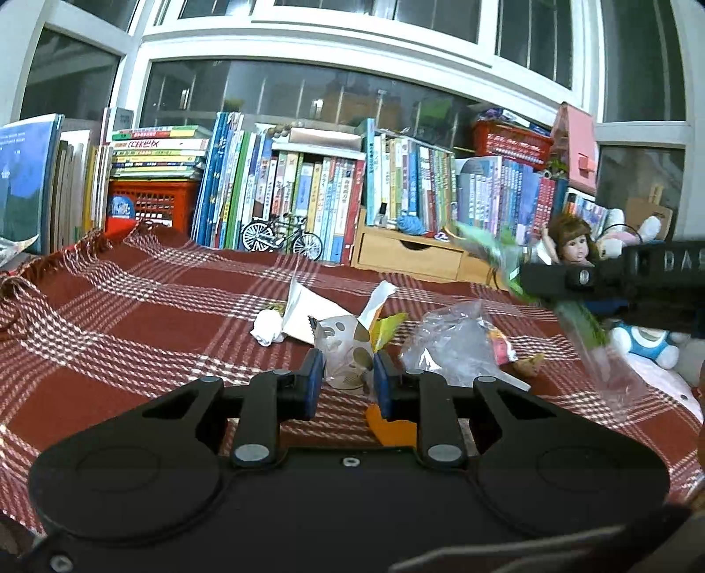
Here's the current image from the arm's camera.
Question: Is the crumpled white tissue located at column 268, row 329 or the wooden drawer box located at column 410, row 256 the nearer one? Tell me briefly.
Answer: Closer: the crumpled white tissue

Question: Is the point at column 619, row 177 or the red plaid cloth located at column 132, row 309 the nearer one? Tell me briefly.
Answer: Closer: the red plaid cloth located at column 132, row 309

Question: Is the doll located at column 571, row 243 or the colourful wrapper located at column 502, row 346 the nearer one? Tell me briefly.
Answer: Closer: the colourful wrapper

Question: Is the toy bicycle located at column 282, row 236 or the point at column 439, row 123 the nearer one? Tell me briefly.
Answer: Closer: the toy bicycle located at column 282, row 236

